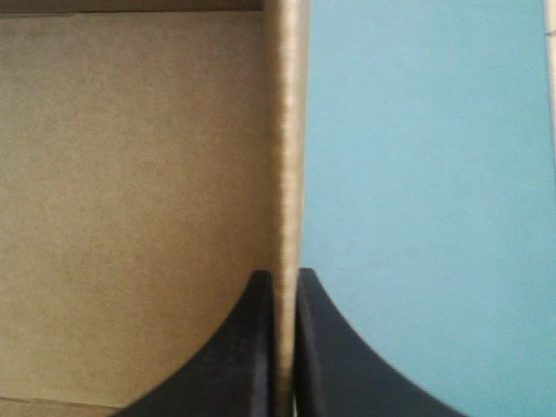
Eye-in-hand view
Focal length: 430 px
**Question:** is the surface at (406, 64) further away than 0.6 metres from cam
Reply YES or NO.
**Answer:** NO.

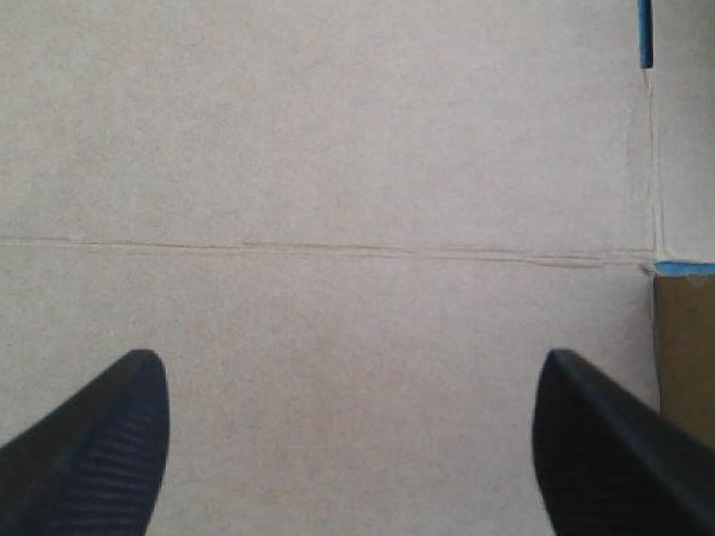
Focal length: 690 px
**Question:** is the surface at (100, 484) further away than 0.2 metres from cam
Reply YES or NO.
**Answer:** NO.

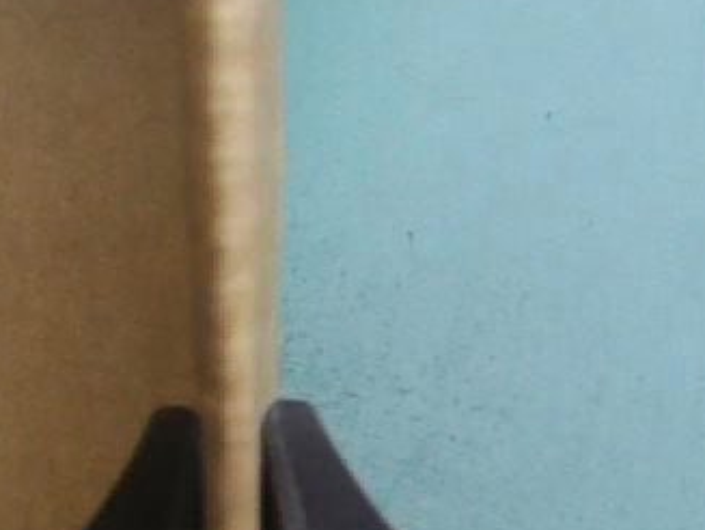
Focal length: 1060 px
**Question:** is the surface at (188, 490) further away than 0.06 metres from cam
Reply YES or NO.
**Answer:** YES.

